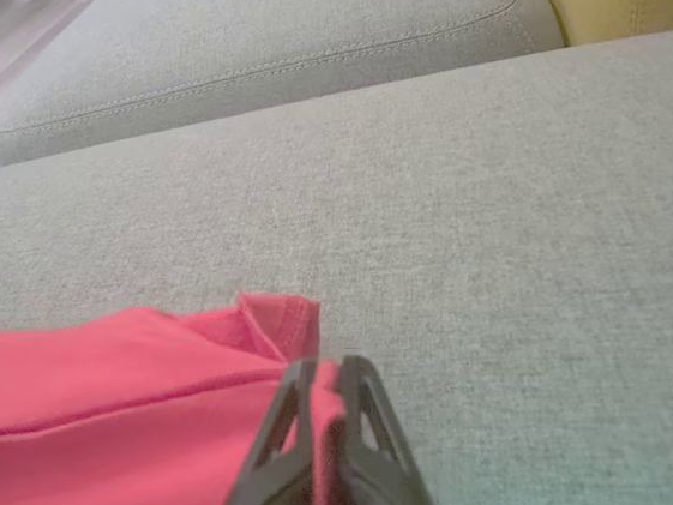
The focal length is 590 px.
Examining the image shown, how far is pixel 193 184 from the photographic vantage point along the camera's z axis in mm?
283

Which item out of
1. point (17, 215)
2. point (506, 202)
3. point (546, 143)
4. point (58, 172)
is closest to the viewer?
point (506, 202)

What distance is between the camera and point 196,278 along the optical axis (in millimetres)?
215

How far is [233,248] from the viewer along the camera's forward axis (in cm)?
22.6

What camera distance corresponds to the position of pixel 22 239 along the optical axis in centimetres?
28.0

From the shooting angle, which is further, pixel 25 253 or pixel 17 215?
pixel 17 215

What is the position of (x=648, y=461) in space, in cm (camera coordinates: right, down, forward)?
(7.0, 4.7, 12.8)

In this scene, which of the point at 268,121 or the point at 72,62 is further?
the point at 72,62

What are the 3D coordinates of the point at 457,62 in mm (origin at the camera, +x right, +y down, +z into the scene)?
(97, -151, 501)

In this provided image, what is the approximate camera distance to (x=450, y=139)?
25.8cm

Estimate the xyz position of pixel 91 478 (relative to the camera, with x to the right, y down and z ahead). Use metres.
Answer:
(-0.055, 0.051, 0.126)

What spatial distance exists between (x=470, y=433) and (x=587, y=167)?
120 millimetres

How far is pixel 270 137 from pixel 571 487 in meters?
0.229

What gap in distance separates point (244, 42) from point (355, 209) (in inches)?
14.35

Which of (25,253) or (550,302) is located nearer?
(550,302)

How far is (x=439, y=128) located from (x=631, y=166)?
8.4 centimetres

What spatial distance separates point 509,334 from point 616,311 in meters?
0.029

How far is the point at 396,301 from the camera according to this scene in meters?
0.183

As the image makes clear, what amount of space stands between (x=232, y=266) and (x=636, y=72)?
0.202 meters

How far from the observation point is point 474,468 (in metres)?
0.135

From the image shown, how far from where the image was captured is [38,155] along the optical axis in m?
0.569

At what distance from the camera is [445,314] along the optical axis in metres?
0.174

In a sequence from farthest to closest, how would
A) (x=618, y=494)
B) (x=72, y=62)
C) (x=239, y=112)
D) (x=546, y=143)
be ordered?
(x=72, y=62) → (x=239, y=112) → (x=546, y=143) → (x=618, y=494)
